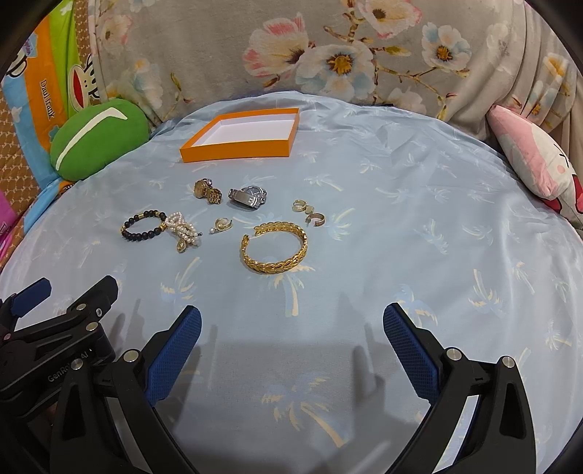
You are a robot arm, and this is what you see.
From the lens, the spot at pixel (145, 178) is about thirty-four centimetres away.
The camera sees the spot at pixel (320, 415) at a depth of ten centimetres.
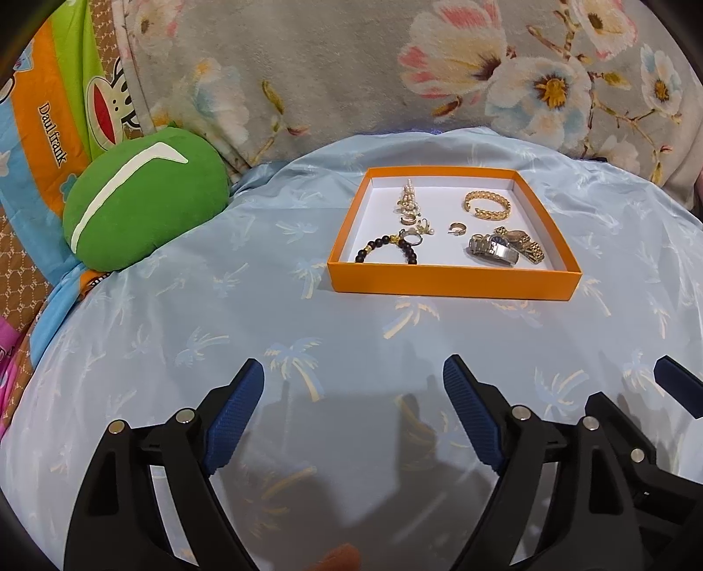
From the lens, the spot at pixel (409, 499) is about ten centimetres away.
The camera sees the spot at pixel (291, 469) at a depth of twelve centimetres.
